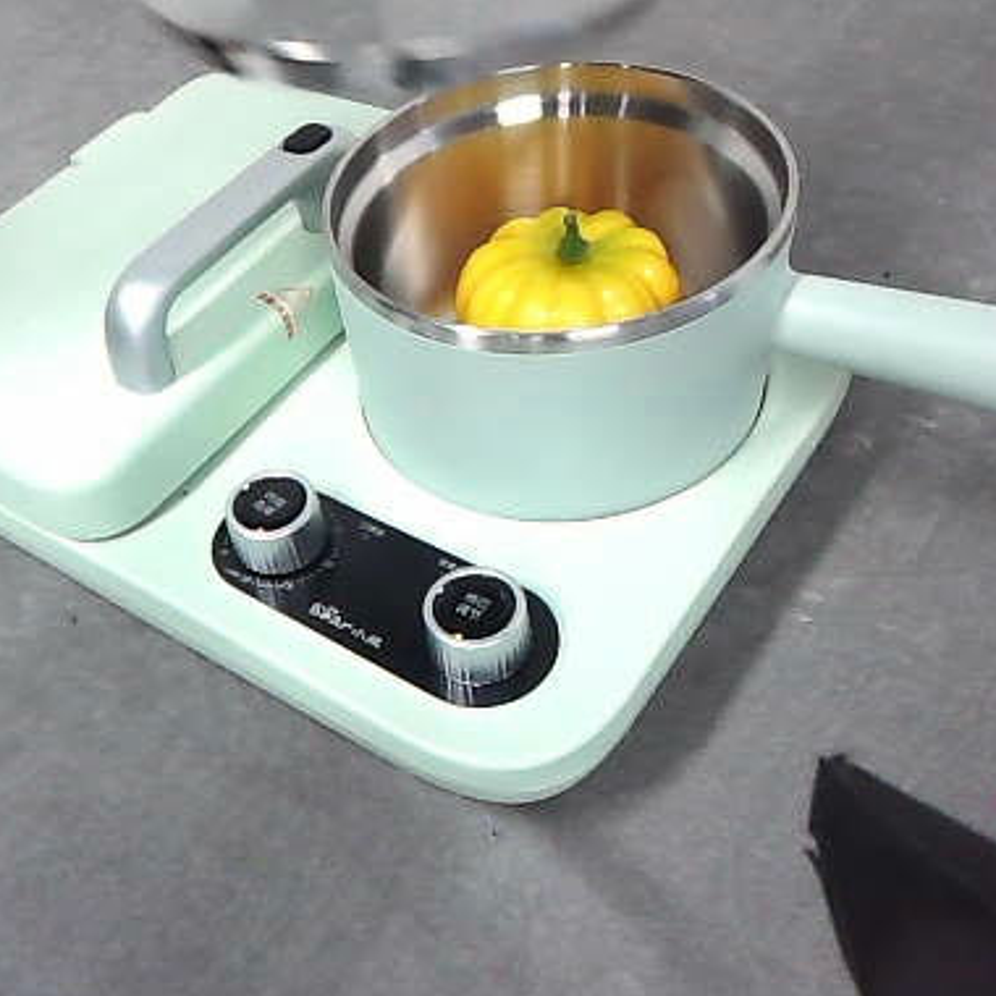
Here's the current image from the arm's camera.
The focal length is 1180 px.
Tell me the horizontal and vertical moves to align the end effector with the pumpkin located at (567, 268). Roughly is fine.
right by 70mm, up by 2mm
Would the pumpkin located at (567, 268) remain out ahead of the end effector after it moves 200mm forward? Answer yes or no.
yes
